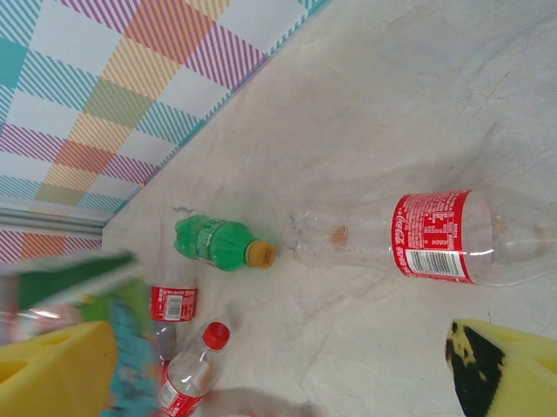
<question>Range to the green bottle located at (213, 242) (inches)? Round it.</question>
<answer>16 in</answer>
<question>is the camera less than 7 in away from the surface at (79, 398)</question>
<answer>Yes</answer>
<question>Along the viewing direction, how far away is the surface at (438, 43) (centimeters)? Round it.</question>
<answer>30 cm</answer>
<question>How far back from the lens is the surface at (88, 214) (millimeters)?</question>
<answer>874 mm</answer>
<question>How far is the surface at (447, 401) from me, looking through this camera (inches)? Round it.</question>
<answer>10 in</answer>
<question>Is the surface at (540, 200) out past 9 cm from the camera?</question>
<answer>Yes</answer>
